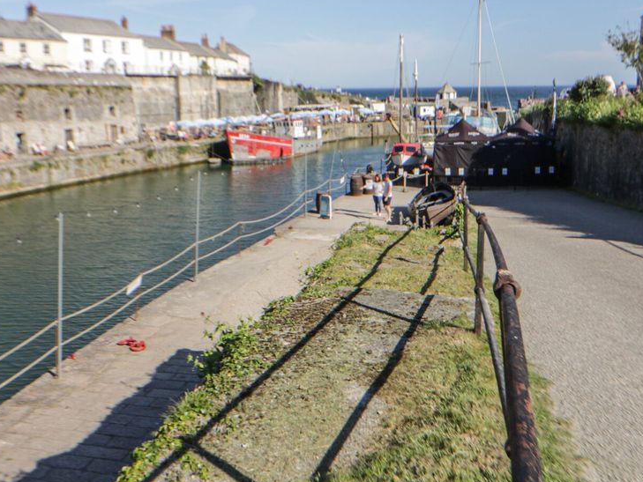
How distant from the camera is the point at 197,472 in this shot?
15.3 feet

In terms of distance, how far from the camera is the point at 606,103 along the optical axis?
2392 centimetres

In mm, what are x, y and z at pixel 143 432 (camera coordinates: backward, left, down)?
(-8190, 2277, 2377)

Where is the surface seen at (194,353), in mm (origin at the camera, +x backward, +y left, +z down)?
(-10535, 2116, 1807)

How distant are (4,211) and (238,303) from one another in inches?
950

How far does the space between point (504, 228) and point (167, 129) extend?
48047 millimetres

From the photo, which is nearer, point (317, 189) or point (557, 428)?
point (557, 428)

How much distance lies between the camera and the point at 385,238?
13.3m

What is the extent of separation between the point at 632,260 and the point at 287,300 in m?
6.48

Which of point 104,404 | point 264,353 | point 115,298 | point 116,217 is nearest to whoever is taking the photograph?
point 264,353

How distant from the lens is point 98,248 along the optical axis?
81.0 ft

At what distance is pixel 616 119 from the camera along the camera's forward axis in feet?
69.7

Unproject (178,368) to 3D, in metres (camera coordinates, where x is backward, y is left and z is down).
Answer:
(-9.99, 2.25, 1.94)

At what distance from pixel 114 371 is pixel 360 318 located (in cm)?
455

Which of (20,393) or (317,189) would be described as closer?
(20,393)

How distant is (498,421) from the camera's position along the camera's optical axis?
202 inches

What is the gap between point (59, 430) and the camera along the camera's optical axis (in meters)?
8.37

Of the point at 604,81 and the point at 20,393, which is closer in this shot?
the point at 20,393

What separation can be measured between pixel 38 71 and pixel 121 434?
43.3 m

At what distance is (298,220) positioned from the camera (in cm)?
2297

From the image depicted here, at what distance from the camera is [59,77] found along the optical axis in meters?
46.4

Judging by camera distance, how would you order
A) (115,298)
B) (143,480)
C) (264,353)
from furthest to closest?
(115,298) → (264,353) → (143,480)

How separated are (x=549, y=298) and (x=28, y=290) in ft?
52.5
